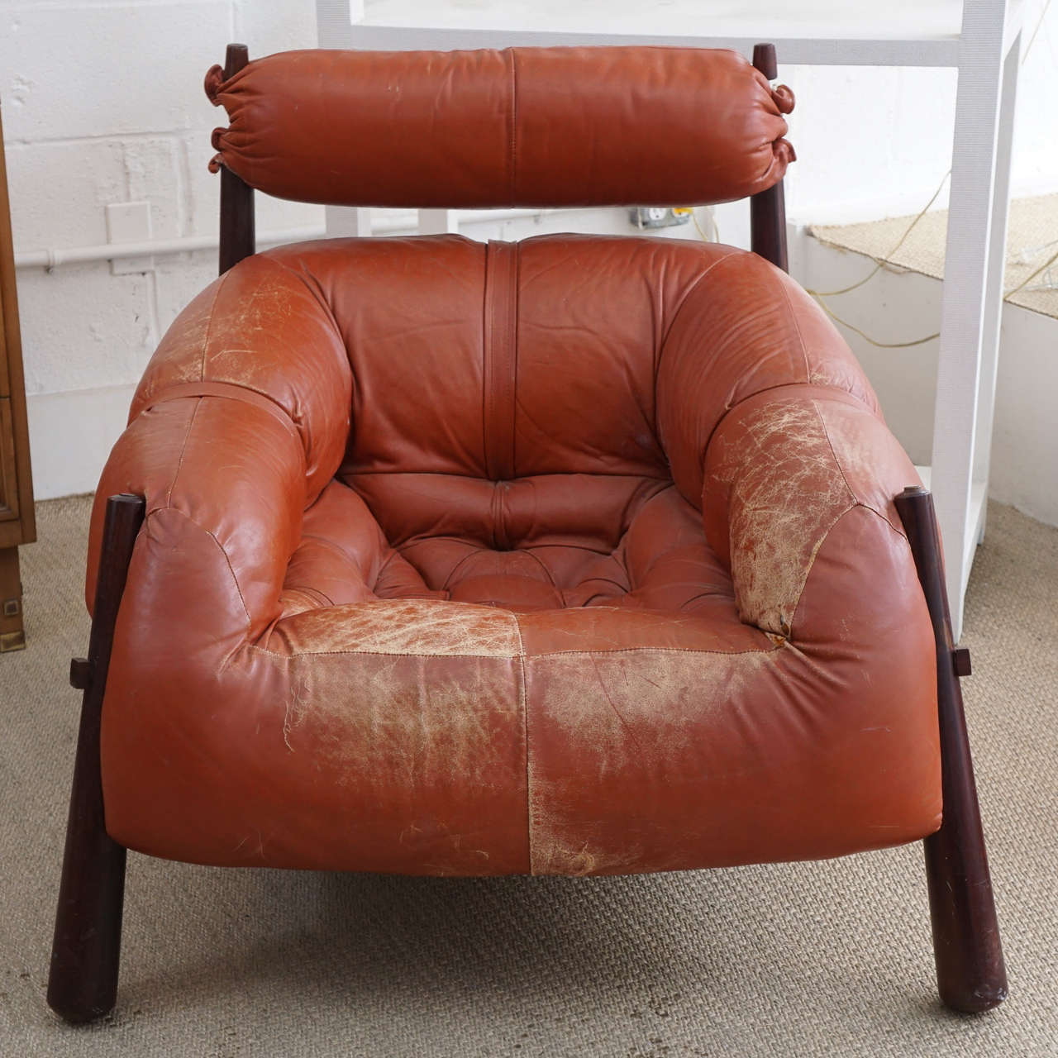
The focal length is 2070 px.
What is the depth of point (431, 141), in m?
2.47
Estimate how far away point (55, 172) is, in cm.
331.1
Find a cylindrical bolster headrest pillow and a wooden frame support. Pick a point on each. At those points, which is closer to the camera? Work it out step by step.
Cylindrical bolster headrest pillow: at (502, 127), depth: about 246.9 cm
Wooden frame support: at (86, 820), depth: about 212.8 cm
Compare the depths: 212.8 < 246.9
Answer: wooden frame support
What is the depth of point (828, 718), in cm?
204.0
